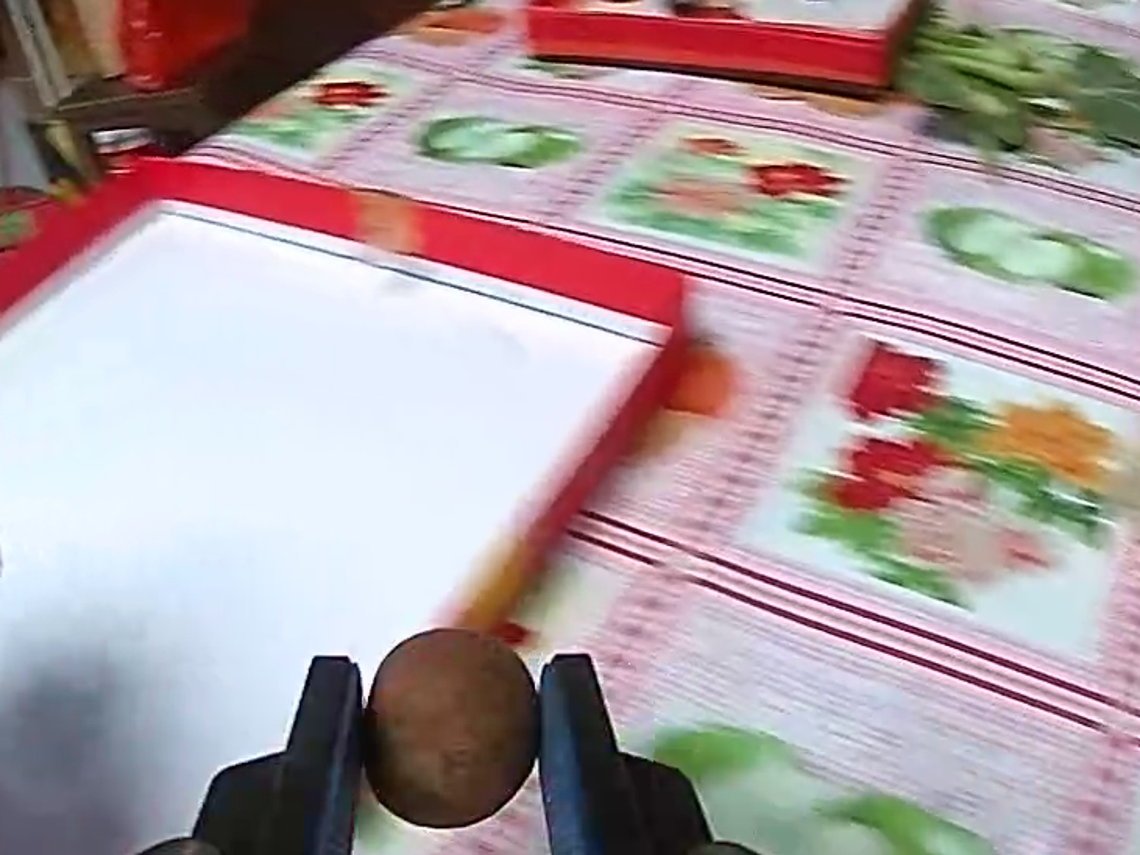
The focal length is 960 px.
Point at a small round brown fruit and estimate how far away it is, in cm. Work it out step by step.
Location: (451, 732)
Endpoints: (445, 831), (454, 628)
Size in the image = √((454 - 445)² + (831 - 628)²) = 203 px
True size ≈ 2.4 cm
Distance from the camera = focal length × true size / size in the image = 960 × 2.4 / 203 = 11.3 cm
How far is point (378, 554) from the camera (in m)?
0.22
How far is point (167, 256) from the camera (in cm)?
34.1
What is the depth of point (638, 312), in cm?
25.9
